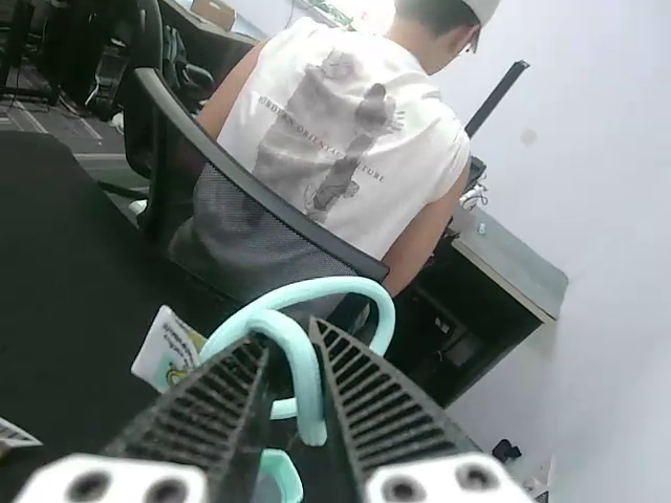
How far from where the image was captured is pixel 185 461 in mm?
82

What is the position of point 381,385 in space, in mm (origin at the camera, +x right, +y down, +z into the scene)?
(11, 30, 100)

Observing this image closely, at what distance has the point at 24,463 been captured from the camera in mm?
385

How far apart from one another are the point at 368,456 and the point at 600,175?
1.580 m

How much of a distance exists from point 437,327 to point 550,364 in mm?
371

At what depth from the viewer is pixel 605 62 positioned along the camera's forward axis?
54.19 inches

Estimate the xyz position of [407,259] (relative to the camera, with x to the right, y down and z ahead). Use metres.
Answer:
(0.120, 0.023, 0.735)

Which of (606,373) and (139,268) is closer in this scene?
(139,268)

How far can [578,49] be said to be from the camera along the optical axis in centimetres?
140.4

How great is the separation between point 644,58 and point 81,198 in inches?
57.73

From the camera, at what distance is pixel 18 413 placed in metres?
0.412

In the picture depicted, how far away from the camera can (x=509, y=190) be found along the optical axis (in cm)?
156.1

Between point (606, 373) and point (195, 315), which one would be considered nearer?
point (195, 315)

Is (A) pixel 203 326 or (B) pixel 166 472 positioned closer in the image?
(B) pixel 166 472

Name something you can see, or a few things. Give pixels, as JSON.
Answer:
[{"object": "tag", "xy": [169, 349]}]

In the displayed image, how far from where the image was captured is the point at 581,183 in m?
1.454

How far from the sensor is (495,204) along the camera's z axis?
158.8 cm

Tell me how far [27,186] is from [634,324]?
58.94 inches
